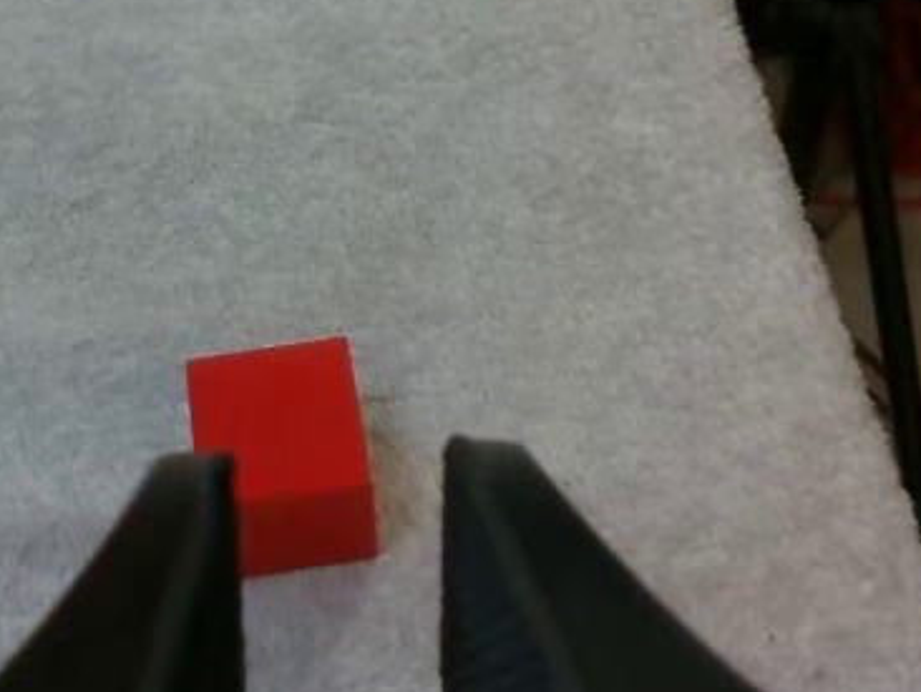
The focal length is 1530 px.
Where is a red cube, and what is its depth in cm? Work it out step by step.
Location: (285, 451)
Endpoints: (268, 349), (300, 570)
Size in pixels = √((300 − 268)² + (570 − 349)²) = 223 px
Real size ≈ 5.4 cm
Distance from the camera = focal length × real size / size in pixels = 1530 × 5.4 / 223 = 37.0 cm
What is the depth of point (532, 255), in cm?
41.9
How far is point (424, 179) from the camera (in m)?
0.438
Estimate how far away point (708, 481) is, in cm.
37.3
